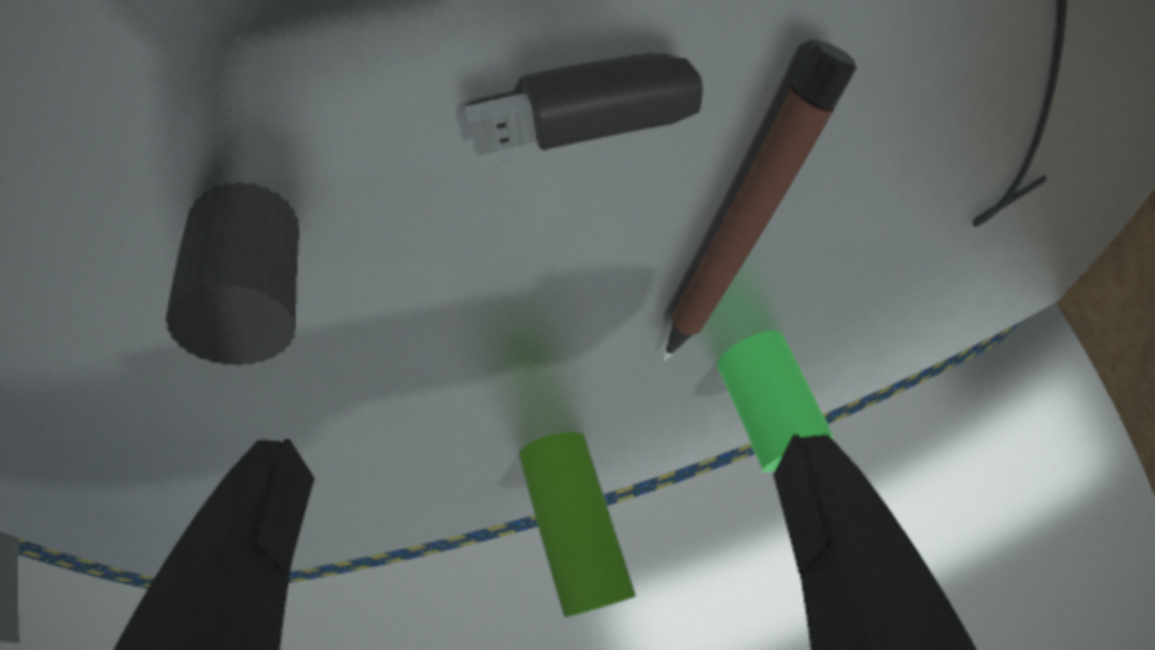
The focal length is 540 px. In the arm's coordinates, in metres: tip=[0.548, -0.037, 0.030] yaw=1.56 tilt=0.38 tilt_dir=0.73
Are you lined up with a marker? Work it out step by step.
Marker: at (764, 185)
Spot straight below the gripper: (485, 264)
Gap right in the image ≈ 0.072 m
Gap up in the image ≈ 0.021 m
Image right, in the arm's axes = (cos(yaw), sin(yaw)) = (cos(1.56), sin(1.56)) = (0.011, 1.000)
Image up, in the arm's axes = (-sin(yaw), cos(yaw)) = (-1.000, 0.011)
Move = gap right × image right + gap up × image up = 0.072 × (0.011, 1.000) + 0.021 × (-1.000, 0.011) = (-0.020, 0.072) m
Target = tip + move = (0.548, -0.037) + (-0.020, 0.072) = (0.528, 0.035) m
Distance to move = √((-0.020)² + 0.072²) = 0.075 m
Lined up (within 0.02 m)? 0.075 ≥ 0.02, so no
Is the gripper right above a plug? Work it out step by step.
Plug: at (589, 103)
Spot straight below the gripper: (485, 264)
Gap right in the image ≈ 0.023 m
Gap up in the image ≈ 0.054 m
Image right, in the arm's axes = (cos(yaw), sin(yaw)) = (cos(1.56), sin(1.56)) = (0.011, 1.000)
Image up, in the arm's axes = (-sin(yaw), cos(yaw)) = (-1.000, 0.011)
Move = gap right × image right + gap up × image up = 0.023 × (0.011, 1.000) + 0.054 × (-1.000, 0.011) = (-0.054, 0.024) m
Target = tip + move = (0.548, -0.037) + (-0.054, 0.024) = (0.494, -0.013) m
Distance to move = √((-0.054)² + 0.024²) = 0.059 m
Lined up (within 0.02 m)? 0.059 ≥ 0.02, so no
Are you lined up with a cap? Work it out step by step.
Cap: at (235, 277)
Spot straight below the gripper: (485, 264)
Gap right in the image ≈ -0.045 m
Gap up in the image ≈ 0.046 m (measured parallel to the ground, though from here the point appears below the landing spot)
Image right, in the arm's axes = (cos(yaw), sin(yaw)) = (cos(1.56), sin(1.56)) = (0.011, 1.000)
Image up, in the arm's axes = (-sin(yaw), cos(yaw)) = (-1.000, 0.011)
Move = gap right × image right + gap up × image up = -0.045 × (0.011, 1.000) + 0.046 × (-1.000, 0.011) = (-0.046, -0.044) m
Target = tip + move = (0.548, -0.037) + (-0.046, -0.044) = (0.502, -0.081) m
Distance to move = √((-0.046)² + (-0.044)²) = 0.064 m
Lined up (within 0.02 m)? 0.064 ≥ 0.02, so no
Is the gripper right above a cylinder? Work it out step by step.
Cylinder: at (769, 396)
Spot straight below the gripper: (485, 264)
Gap right in the image ≈ 0.101 m
Gap up in the image ≈ -0.087 m
Image right, in the arm's axes = (cos(yaw), sin(yaw)) = (cos(1.56), sin(1.56)) = (0.011, 1.000)
Image up, in the arm's axes = (-sin(yaw), cos(yaw)) = (-1.000, 0.011)
Move = gap right × image right + gap up × image up = 0.101 × (0.011, 1.000) + (-0.087) × (-1.000, 0.011) = (0.088, 0.100) m
Target = tip + move = (0.548, -0.037) + (0.088, 0.100) = (0.636, 0.063) m
Distance to move = √(0.088² + 0.100²) = 0.133 m
Lined up (within 0.02 m)? 0.133 ≥ 0.02, so no
